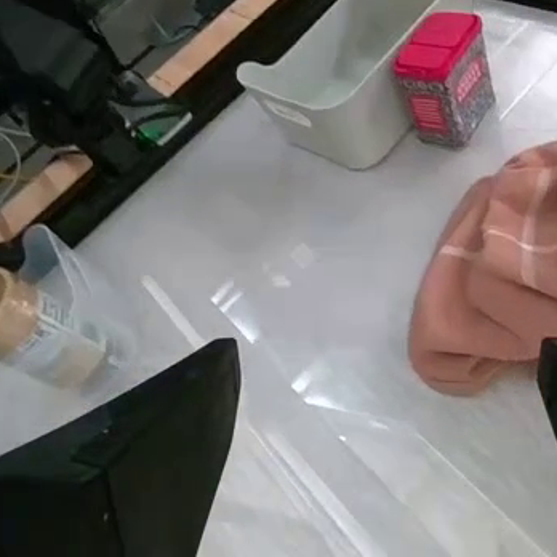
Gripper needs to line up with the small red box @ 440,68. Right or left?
right
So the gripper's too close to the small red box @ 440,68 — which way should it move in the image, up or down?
down
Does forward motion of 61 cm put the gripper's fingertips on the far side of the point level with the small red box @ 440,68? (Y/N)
Y
